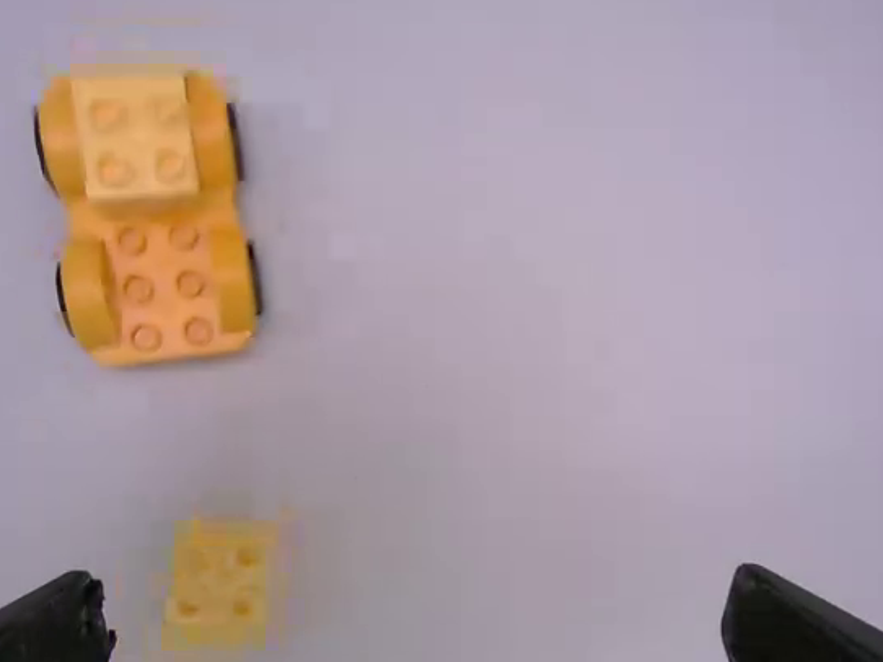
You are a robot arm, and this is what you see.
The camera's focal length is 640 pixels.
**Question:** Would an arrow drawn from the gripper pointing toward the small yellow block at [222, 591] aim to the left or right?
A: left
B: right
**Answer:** A

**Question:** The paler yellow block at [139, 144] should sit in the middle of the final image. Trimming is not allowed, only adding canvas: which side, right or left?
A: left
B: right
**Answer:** A

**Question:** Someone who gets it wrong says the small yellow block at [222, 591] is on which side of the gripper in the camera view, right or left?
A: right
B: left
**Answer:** A

